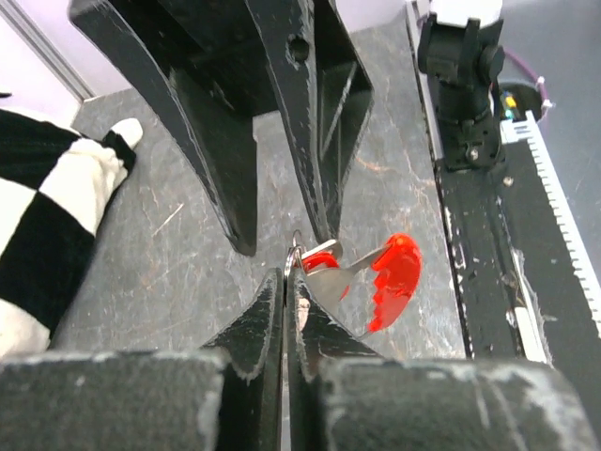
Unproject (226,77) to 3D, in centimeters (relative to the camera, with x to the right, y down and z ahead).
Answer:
(-3.5, -6.9, 18.9)

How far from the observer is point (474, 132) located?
524 millimetres

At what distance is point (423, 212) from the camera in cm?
49.9

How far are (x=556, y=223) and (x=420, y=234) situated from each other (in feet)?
0.466

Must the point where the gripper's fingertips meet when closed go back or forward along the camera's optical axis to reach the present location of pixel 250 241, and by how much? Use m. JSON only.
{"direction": "forward", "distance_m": 0.046}

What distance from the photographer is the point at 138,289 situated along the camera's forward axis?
1.825 feet

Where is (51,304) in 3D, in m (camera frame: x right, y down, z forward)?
(-0.327, 0.104, 0.520)

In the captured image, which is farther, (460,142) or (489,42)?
(460,142)

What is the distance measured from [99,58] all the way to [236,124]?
2.699ft

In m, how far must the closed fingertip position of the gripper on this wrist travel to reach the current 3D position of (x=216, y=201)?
0.053

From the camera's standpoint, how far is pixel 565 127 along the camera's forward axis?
1.663 ft

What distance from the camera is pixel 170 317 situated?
1.698ft

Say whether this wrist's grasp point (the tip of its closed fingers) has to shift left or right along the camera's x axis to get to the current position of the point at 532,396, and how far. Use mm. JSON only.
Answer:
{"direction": "right", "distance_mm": 24}

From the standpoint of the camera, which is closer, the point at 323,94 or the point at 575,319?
the point at 323,94

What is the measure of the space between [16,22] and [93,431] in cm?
99.7

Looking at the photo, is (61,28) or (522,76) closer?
(522,76)

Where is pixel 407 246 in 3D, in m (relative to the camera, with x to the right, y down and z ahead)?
(0.046, 0.009, 0.179)

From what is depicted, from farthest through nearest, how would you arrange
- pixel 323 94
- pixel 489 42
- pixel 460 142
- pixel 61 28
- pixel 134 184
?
pixel 61 28 > pixel 134 184 > pixel 460 142 > pixel 489 42 > pixel 323 94

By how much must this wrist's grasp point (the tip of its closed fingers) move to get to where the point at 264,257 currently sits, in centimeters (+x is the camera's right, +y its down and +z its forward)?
(-4.2, 2.3, 37.9)

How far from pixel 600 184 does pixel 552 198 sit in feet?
0.171

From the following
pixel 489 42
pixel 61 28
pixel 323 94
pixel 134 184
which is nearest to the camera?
pixel 323 94

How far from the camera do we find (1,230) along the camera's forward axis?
47.7 cm

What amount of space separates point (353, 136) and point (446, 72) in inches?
13.06

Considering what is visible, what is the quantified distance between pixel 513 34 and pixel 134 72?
64.8 cm

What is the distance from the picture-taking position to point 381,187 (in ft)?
1.763

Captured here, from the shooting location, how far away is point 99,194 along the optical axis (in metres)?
0.617

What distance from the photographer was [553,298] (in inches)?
15.88
